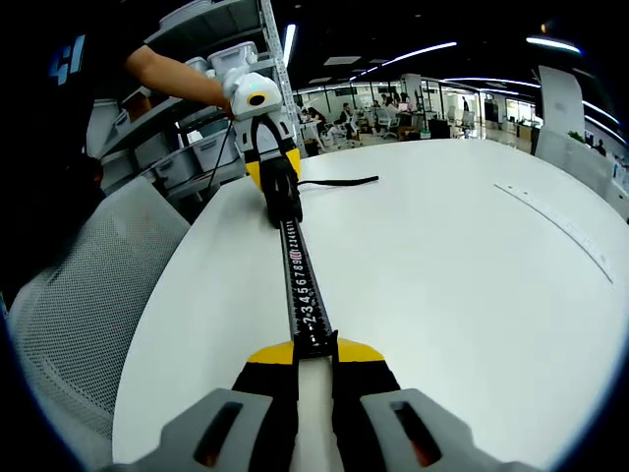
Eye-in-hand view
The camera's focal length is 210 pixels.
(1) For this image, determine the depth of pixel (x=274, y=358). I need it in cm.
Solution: Approximately 8.2 cm
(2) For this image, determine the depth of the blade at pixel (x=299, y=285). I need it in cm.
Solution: Approximately 16.5 cm
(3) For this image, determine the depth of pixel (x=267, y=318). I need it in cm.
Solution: Approximately 15.5 cm
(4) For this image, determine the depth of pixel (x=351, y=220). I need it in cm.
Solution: Approximately 25.2 cm
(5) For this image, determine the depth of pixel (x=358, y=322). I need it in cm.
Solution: Approximately 13.8 cm
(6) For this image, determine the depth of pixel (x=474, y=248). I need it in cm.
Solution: Approximately 16.5 cm
